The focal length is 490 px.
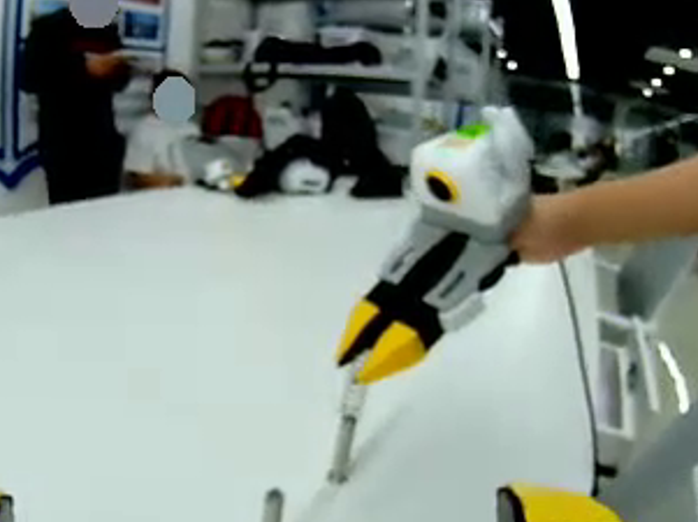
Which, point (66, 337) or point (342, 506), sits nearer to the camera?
point (342, 506)

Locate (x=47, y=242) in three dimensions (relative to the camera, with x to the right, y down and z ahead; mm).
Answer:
(-549, -36, 782)

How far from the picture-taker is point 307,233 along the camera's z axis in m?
1.051

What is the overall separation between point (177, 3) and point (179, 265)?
2434 mm

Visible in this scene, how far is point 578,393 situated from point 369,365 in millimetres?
346

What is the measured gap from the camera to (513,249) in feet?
1.141

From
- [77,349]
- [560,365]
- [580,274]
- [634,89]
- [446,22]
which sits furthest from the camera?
[634,89]

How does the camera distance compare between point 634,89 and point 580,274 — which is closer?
point 580,274

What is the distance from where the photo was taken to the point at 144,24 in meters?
2.349

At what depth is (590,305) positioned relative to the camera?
0.836 metres

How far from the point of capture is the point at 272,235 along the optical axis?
1003 millimetres

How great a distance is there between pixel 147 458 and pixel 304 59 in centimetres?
251.5

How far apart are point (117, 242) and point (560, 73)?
5413 mm

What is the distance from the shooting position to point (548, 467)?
39.4 centimetres

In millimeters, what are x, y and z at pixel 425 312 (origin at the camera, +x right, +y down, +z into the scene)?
(51, 33, 322)

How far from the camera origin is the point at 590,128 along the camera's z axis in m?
4.838

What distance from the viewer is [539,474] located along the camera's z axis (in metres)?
0.383

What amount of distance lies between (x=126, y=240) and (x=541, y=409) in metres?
0.754

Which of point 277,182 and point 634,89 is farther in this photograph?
point 634,89

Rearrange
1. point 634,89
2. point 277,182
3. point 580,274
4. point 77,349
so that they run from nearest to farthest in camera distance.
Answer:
point 77,349, point 580,274, point 277,182, point 634,89

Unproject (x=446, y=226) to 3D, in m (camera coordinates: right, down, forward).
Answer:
(0.072, -0.025, 0.354)

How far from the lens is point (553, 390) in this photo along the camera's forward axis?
526mm

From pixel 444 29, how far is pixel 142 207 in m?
2.460
